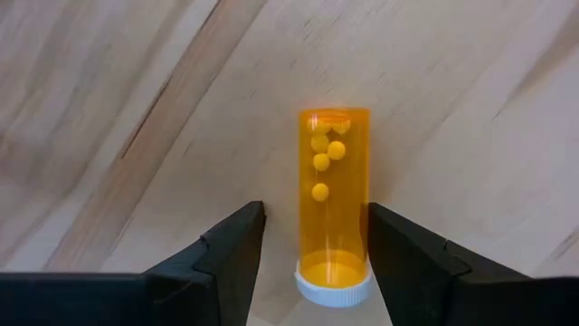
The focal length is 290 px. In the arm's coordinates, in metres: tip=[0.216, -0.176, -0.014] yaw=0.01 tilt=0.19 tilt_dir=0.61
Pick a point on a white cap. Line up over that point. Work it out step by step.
White cap: pixel (330, 297)
Where the gripper would land: (318, 216)
Gap right in the image: about 0.000 m
Gap up in the image: about -0.020 m
Image right, in the arm's axes = (cos(yaw), sin(yaw)) = (cos(0.01), sin(0.01)) = (1.000, 0.010)
Image up, in the arm's axes = (-sin(yaw), cos(yaw)) = (-0.010, 1.000)
Move = gap right * image right + gap up * image up = 0.000 * (1.000, 0.010) + (-0.020) * (-0.010, 1.000) = (0.000, -0.020) m
Goal = tip + move = (0.216, -0.176) + (0.000, -0.020) = (0.216, -0.196) m
Distance to move = sqrt(0.000^2 + (-0.020)^2) = 0.02000 m
Lined up to begin with (within 0.02 m)? 0.02000 >= 0.02, so no
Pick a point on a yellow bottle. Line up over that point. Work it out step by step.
Yellow bottle: pixel (332, 274)
Where the gripper would land: (318, 216)
Gap right in the image: about 0.001 m
Gap up in the image: about -0.014 m
Image right, in the arm's axes = (cos(yaw), sin(yaw)) = (cos(0.01), sin(0.01)) = (1.000, 0.010)
Image up, in the arm's axes = (-sin(yaw), cos(yaw)) = (-0.010, 1.000)
Move = gap right * image right + gap up * image up = 0.001 * (1.000, 0.010) + (-0.014) * (-0.010, 1.000) = (0.001, -0.014) m
Goal = tip + move = (0.216, -0.176) + (0.001, -0.014) = (0.217, -0.190) m
Distance to move = sqrt(0.001^2 + (-0.014)^2) = 0.014 m
Lined up to begin with (within 0.02 m)? 0.014 < 0.02, so yes
